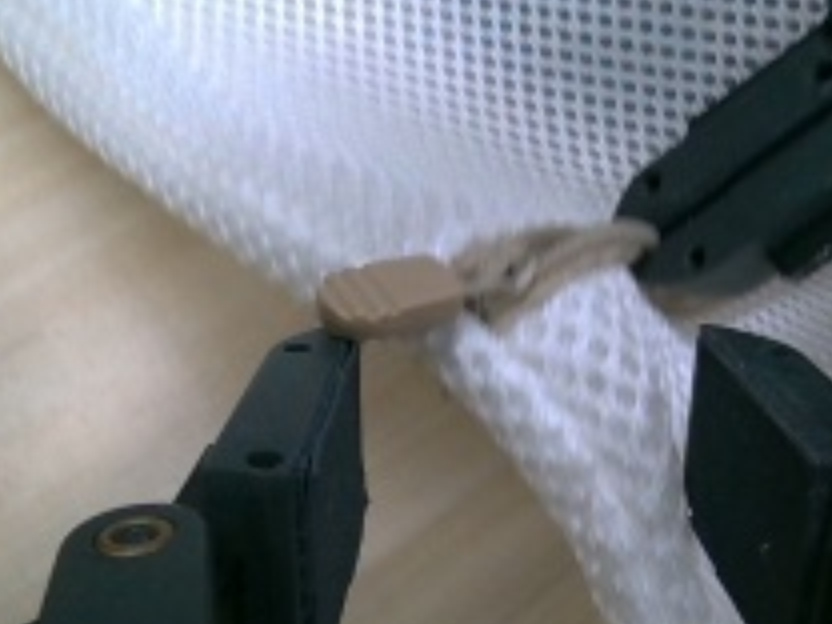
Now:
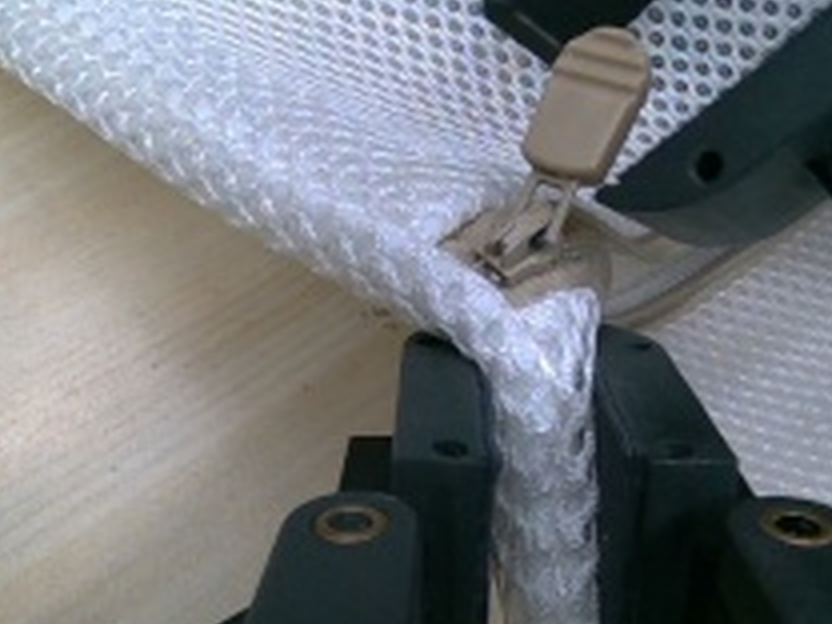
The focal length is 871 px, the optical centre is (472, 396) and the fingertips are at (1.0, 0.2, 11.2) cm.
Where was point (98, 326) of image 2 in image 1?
[163, 352]
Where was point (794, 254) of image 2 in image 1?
[782, 301]
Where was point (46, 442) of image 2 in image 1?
[118, 453]
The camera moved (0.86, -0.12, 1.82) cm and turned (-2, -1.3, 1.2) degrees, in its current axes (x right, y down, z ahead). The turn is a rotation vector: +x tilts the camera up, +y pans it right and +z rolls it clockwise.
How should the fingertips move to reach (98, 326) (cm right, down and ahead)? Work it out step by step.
In image 1: (163, 352)
Lens distortion: small
Corrected for the turn = (163, 352) rotated by (2, 1.3, -1.2) degrees = (183, 328)
Parallax in x = 183 - 98 = 85 px
Pixels from centre = 183 - 472 = -289 px
Depth = (focal length * move right - pixels from centre * move ahead) / parallax = (871 * 0.86 - (-289) * 1.82) / 85 = (749.06 - (-525.98)) / 85 = 1275.04 / 85 = 15.0 cm
Right of the camera = (x - centre x) * depth / focal length = (98 - 472) * 15.0 / 871 = -6.4 cm
Down from the camera = (y - centre y) * depth / focal length = (326 - 396) * 15.0 / 871 = -1.2 cm
From the fingertips = (right, down, depth) - fingertips = (-6.4, -1.2, 15.0) - (1.0, 0.2, 11.2) = (-7.4, -1.4, 3.8) cm
Between the fingers? no
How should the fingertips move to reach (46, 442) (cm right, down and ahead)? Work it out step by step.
In image 1: (118, 453)
Lens distortion: small
Corrected for the turn = (118, 453) rotated by (2, 1.3, -1.2) degrees = (142, 429)
Parallax in x = 142 - 46 = 96 px
Pixels from centre = 142 - 472 = -330 px
Depth = (focal length * move right - pixels from centre * move ahead) / parallax = (871 * 0.86 - (-330) * 1.82) / 96 = (749.06 - (-600.6)) / 96 = 1349.66 / 96 = 14.1 cm
Right of the camera = (x - centre x) * depth / focal length = (46 - 472) * 14.1 / 871 = -6.9 cm
Down from the camera = (y - centre y) * depth / focal length = (442 - 396) * 14.1 / 871 = 0.7 cm
From the fingertips = (right, down, depth) - fingertips = (-6.9, 0.7, 14.1) - (1.0, 0.2, 11.2) = (-7.9, 0.5, 2.9) cm
Between the fingers? no
